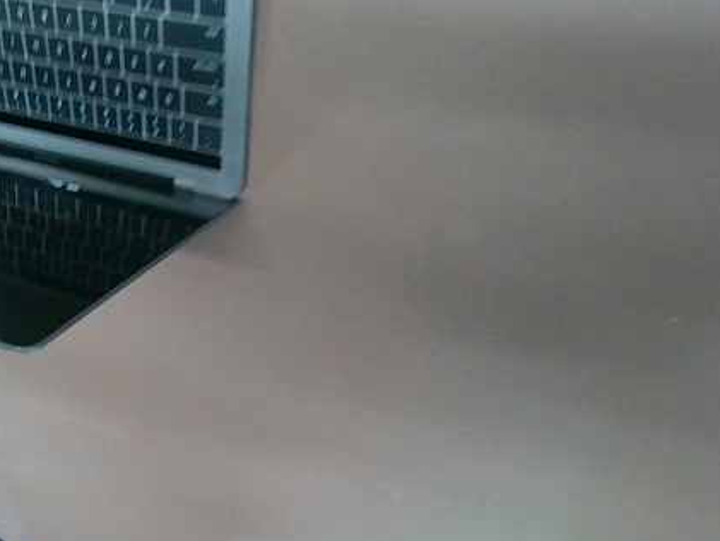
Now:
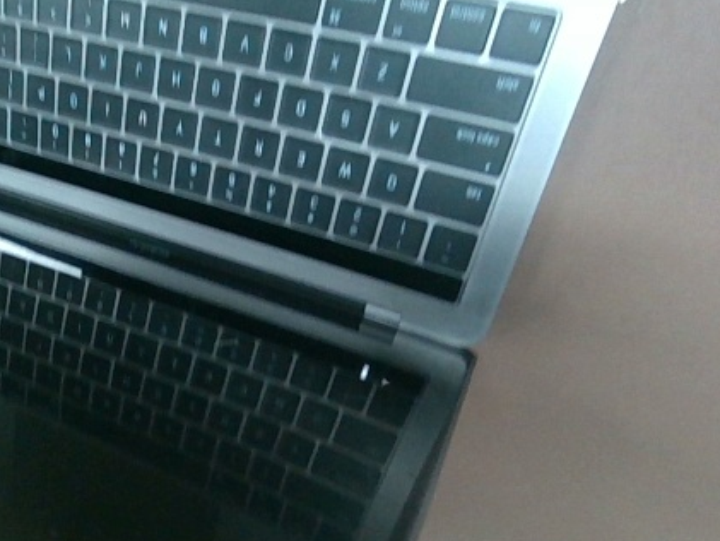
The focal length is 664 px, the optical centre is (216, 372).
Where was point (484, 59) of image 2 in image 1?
[196, 18]
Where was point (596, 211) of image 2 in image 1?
[282, 103]
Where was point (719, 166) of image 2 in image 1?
[335, 69]
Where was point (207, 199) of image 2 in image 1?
[71, 122]
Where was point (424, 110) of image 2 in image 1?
[174, 52]
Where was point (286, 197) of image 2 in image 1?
[114, 116]
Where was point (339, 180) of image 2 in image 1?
[140, 101]
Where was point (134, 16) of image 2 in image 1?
[2, 7]
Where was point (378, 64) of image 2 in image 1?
[143, 26]
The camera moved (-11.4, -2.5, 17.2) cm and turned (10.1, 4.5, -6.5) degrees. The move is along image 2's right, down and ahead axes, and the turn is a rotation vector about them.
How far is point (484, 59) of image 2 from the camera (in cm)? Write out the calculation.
Match in image 1: (196, 18)
Lens distortion: small
Corrected for the turn = (196, 18) rotated by (-10.1, -4.5, 6.5) degrees = (178, 153)
Disparity in x = 178 - 484 = -306 px
Pixels from centre = 178 - 216 = -38 px
Depth = (focal length × move right - pixels from centre × move ahead) / disparity = (664 × (-11.4) - (-38) × 17.2) / (-306) = (-7569.6 - (-653.6)) / (-306) = -6916 / (-306) = 22.6 cm
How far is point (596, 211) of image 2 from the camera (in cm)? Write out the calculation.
Match in image 1: (282, 103)
Lens distortion: small
Corrected for the turn = (282, 103) rotated by (-10.1, -4.5, 6.5) degrees = (249, 238)
Disparity in x = 249 - 596 = -347 px
Pixels from centre = 249 - 216 = 33 px
Depth = (focal length × move right - pixels from centre × move ahead) / disparity = (664 × (-11.4) - 33 × 17.2) / (-347) = (-7569.6 - 567.6) / (-347) = -8137.2 / (-347) = 23.5 cm
